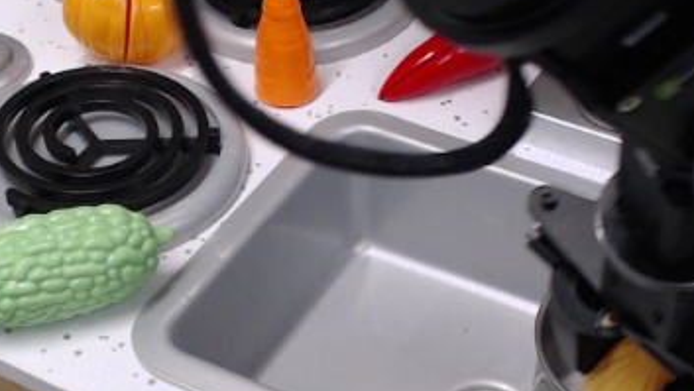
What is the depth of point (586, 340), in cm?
38.3
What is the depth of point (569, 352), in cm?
39.1
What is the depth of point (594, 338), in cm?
38.7
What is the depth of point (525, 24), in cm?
18.1
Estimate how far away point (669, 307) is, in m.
0.31
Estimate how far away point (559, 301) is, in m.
0.37
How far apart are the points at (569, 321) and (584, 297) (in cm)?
1.0
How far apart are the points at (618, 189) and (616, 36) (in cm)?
9.5
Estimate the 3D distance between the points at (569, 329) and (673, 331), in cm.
5.5
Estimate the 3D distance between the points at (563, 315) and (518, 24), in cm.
19.8
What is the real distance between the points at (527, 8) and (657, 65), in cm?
4.0
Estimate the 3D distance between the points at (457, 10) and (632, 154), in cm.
10.8
